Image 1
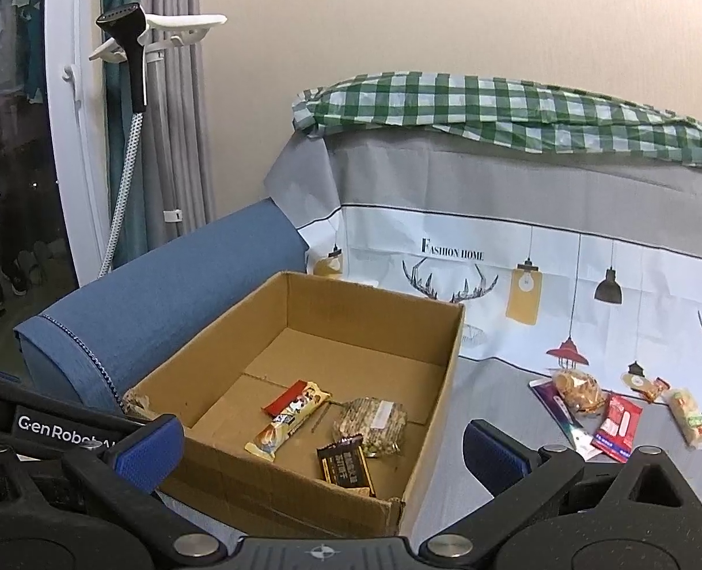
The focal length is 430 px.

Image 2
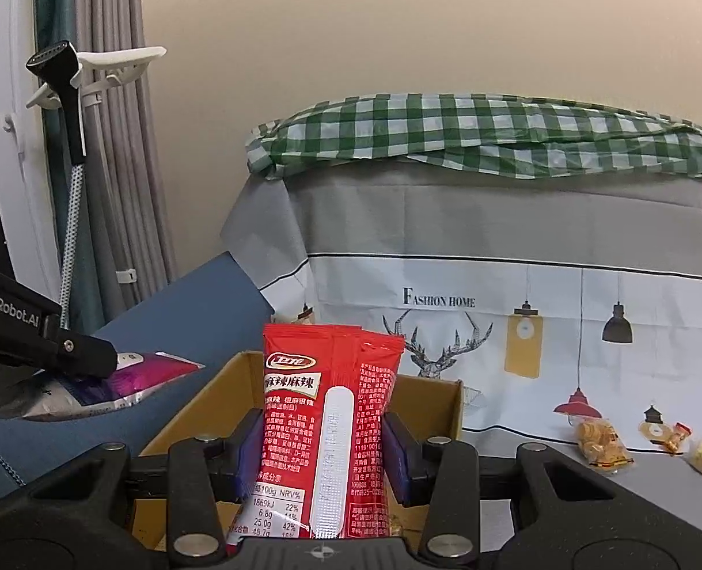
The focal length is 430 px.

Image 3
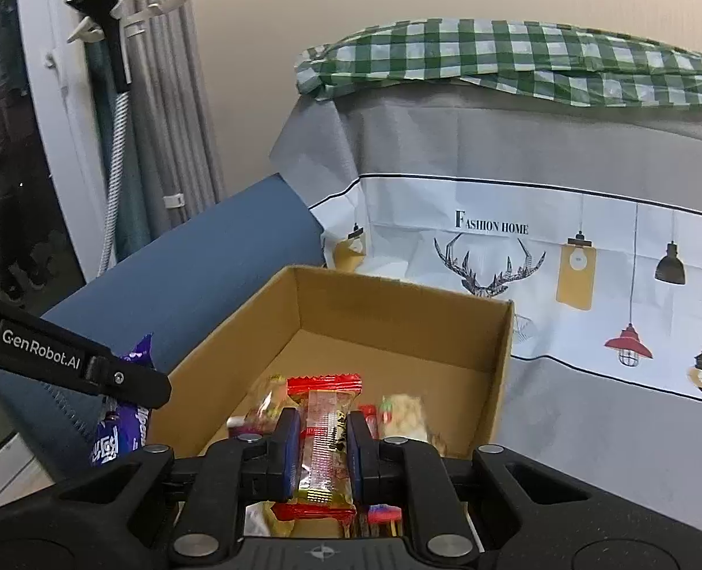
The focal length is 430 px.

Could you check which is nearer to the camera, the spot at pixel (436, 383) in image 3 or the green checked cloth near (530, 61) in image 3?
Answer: The spot at pixel (436, 383) in image 3.
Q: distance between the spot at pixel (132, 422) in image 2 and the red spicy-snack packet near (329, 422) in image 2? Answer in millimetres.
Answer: 357 mm.
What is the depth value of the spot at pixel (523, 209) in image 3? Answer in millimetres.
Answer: 648 mm.
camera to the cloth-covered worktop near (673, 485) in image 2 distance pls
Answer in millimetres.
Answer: 392 mm.
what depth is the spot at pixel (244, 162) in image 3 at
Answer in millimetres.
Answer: 1084 mm.
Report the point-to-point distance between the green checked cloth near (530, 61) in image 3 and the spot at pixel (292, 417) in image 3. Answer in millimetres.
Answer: 669 mm.
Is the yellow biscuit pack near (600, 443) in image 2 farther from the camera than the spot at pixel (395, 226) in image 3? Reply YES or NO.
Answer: NO.
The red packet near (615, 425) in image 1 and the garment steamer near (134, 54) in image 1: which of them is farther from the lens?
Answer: The garment steamer.
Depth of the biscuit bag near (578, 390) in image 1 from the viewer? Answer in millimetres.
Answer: 531 mm.
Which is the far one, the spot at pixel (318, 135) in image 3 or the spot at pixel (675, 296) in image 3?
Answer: The spot at pixel (318, 135) in image 3.
